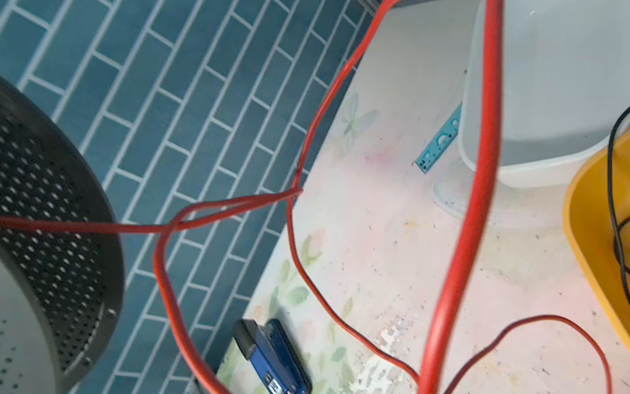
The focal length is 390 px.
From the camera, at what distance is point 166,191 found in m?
0.693

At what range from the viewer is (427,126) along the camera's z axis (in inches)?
20.43

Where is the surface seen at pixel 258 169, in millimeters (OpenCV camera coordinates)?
(-91, -44, 753)

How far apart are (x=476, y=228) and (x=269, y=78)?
69.5 centimetres

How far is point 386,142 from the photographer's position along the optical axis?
0.579m

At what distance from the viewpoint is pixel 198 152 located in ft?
2.304

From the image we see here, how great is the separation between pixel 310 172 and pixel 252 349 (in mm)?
294

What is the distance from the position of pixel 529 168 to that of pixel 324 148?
1.477 ft

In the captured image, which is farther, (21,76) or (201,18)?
(201,18)

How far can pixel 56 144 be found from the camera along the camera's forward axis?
0.634 ft

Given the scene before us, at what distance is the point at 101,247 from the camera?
0.693 feet

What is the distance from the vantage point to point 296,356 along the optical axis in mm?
567

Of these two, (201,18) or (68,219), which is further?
(201,18)

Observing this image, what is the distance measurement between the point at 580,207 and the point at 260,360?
17.26 inches

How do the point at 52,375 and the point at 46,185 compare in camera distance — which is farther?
the point at 46,185

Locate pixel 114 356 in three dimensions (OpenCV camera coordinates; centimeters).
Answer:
(-30.1, 23.6, 71.1)

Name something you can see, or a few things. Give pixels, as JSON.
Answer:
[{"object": "orange-red cable", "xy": [484, 127]}]

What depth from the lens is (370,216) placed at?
1.798ft
